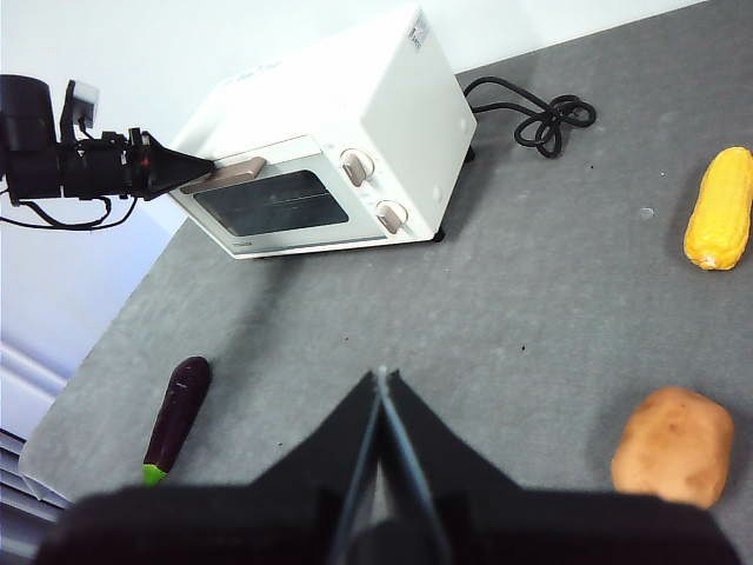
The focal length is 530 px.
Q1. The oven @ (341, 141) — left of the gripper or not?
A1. Yes

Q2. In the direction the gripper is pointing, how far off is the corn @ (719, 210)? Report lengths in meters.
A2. Looks like 0.312 m.

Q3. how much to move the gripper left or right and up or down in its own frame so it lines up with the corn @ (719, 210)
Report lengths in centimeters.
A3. You'd move 27.4 cm right and 3.2 cm down.

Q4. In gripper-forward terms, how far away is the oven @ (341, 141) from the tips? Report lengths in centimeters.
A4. That'd be 42.6 cm.

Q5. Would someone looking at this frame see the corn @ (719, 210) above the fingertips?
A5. Yes.

